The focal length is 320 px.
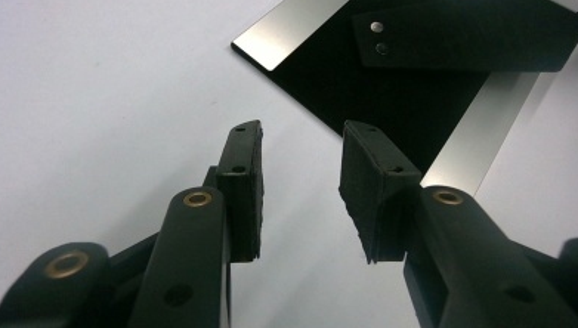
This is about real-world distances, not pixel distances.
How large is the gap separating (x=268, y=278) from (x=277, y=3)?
0.545ft

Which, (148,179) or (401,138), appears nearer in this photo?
(148,179)

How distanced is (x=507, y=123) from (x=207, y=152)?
0.627 ft

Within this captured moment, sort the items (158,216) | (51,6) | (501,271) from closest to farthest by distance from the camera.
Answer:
(501,271) < (158,216) < (51,6)

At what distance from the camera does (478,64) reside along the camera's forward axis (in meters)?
0.204

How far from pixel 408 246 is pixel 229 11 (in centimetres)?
17.3

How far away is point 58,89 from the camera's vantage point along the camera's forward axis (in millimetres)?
153

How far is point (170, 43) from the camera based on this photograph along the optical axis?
177mm

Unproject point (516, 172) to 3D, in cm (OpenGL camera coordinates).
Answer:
(13.9, -0.5, -19.7)

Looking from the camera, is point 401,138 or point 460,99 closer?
point 401,138

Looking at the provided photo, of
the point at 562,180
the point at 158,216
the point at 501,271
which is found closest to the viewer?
the point at 501,271

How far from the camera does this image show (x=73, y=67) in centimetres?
15.9

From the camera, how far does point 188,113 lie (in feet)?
0.539

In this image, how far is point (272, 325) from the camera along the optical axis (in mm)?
137

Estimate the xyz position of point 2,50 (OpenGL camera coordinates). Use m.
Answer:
(-0.142, 0.056, -0.154)

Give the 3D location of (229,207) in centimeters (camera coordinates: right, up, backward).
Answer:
(-1.5, -1.1, -8.3)

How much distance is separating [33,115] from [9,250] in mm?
61

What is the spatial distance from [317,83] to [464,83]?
0.342ft

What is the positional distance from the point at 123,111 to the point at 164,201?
0.168 feet

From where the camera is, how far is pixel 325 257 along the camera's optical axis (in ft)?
0.502

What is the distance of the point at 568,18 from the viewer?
0.662 ft

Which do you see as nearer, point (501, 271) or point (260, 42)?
point (501, 271)

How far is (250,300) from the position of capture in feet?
0.456
